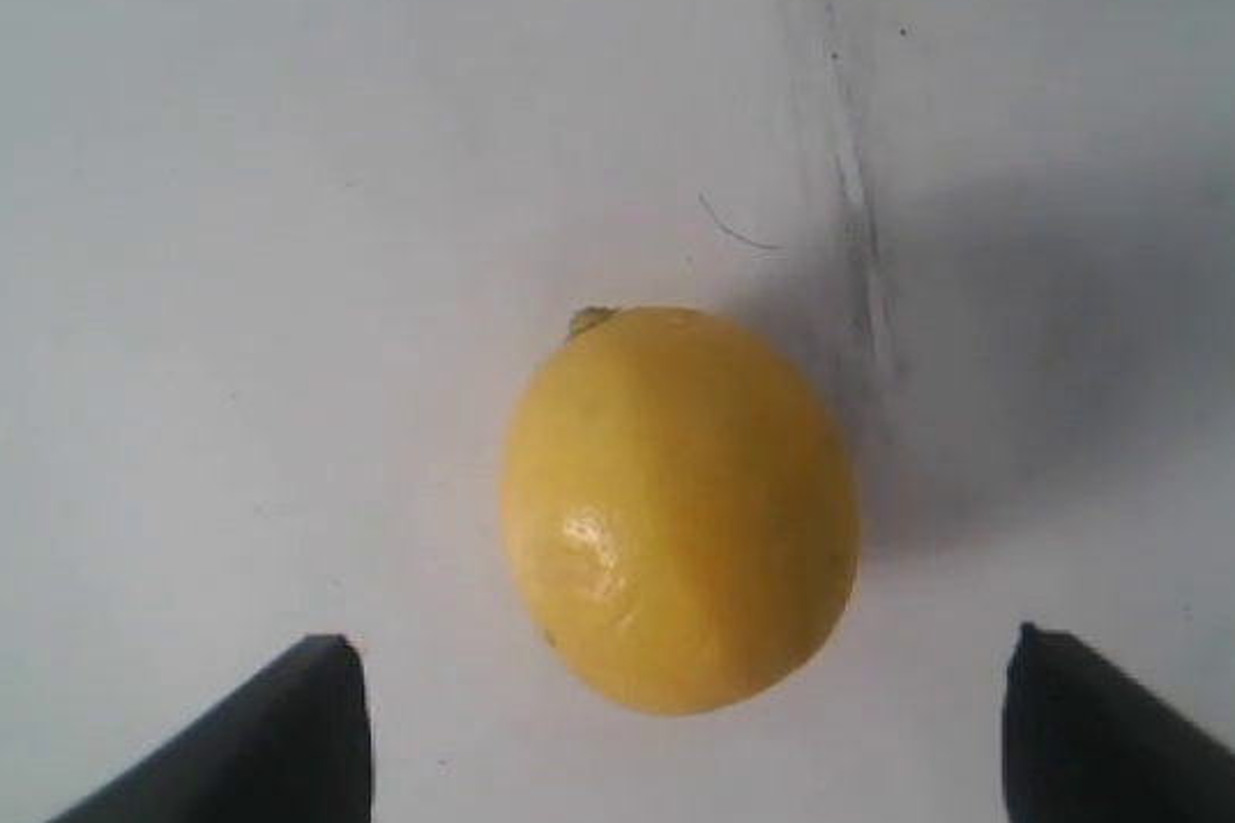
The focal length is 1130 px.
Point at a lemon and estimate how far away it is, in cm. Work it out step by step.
Position in the image: (673, 487)
Endpoints: (665, 309), (692, 711)
Apparent size = √((692 - 665)² + (711 - 309)²) = 403 px
Actual size ≈ 6.1 cm
Distance from the camera = focal length × actual size / apparent size = 1130 × 6.1 / 403 = 17.1 cm
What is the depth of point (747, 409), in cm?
16.4
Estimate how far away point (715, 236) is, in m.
0.211
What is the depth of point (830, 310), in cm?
21.4
